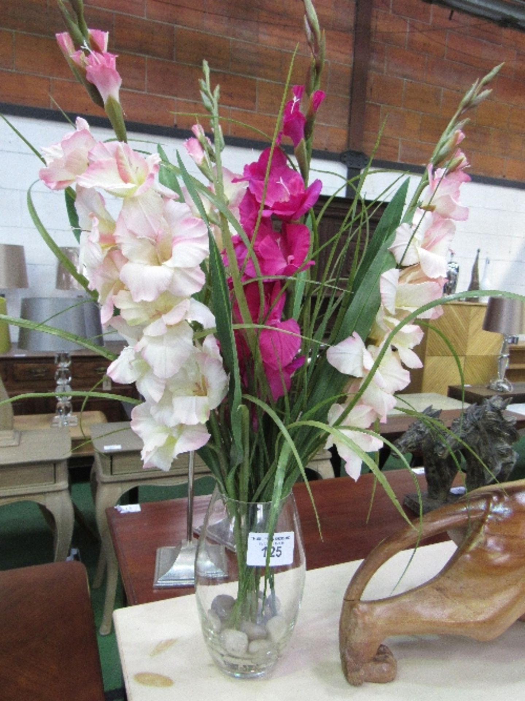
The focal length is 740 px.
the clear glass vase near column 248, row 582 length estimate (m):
0.28
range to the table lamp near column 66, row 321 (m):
3.11
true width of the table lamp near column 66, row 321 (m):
0.36
